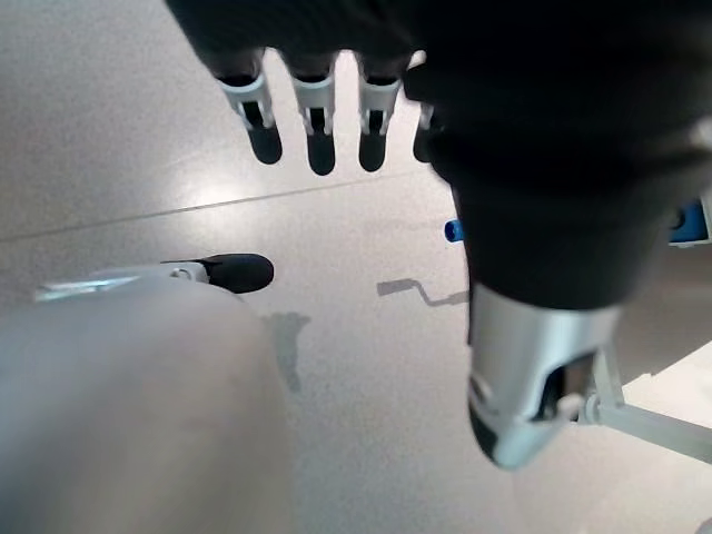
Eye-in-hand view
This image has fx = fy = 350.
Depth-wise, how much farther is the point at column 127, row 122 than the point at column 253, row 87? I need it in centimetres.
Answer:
43.9
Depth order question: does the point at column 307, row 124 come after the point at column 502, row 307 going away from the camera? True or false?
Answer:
true
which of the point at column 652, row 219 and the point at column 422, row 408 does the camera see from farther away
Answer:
point at column 422, row 408
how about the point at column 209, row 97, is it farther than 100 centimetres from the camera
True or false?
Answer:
false
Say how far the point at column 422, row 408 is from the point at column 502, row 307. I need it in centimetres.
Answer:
63.5
